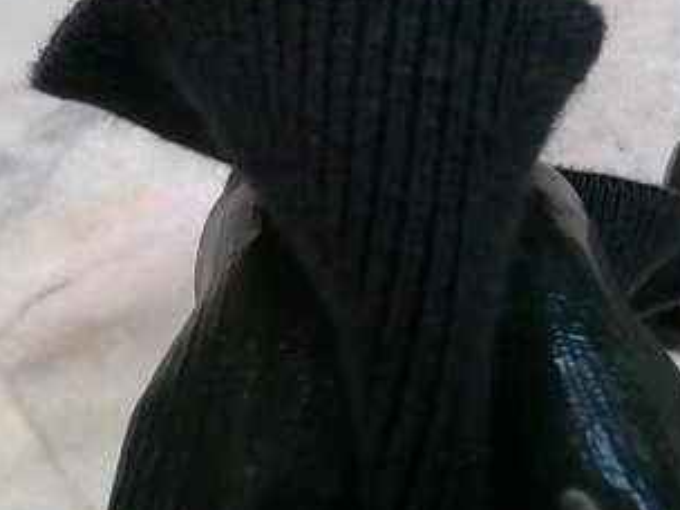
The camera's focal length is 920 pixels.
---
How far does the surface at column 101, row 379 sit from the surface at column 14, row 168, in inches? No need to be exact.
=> roughly 9 inches
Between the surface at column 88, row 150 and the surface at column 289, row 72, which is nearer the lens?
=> the surface at column 289, row 72
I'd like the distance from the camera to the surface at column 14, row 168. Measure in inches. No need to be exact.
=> roughly 34 inches
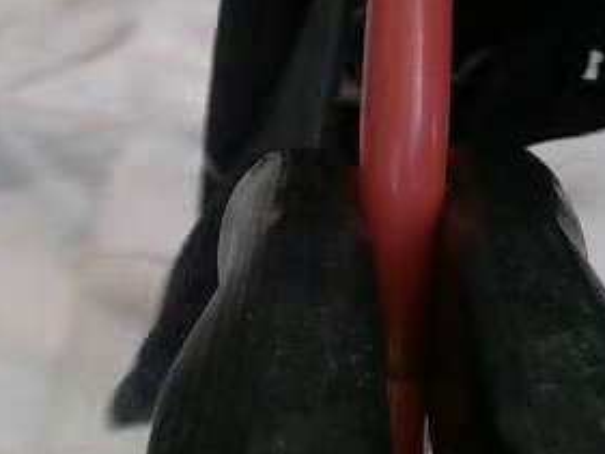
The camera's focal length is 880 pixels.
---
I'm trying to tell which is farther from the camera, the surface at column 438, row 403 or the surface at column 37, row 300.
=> the surface at column 37, row 300
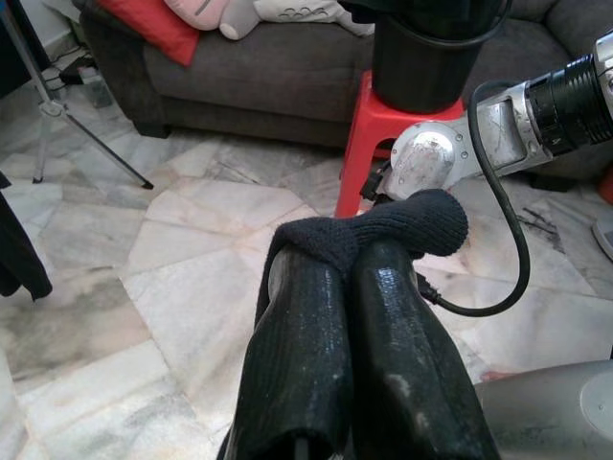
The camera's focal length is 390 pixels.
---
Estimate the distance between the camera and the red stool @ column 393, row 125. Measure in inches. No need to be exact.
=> roughly 37 inches
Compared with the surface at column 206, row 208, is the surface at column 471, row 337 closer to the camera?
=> yes
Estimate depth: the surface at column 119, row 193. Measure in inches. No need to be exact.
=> roughly 51 inches
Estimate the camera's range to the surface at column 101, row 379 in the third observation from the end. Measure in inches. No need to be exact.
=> roughly 32 inches
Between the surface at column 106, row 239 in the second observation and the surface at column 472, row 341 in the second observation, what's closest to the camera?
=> the surface at column 472, row 341 in the second observation
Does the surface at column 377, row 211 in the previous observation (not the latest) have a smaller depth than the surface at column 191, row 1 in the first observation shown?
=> no
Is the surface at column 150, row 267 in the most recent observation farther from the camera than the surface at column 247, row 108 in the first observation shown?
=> yes
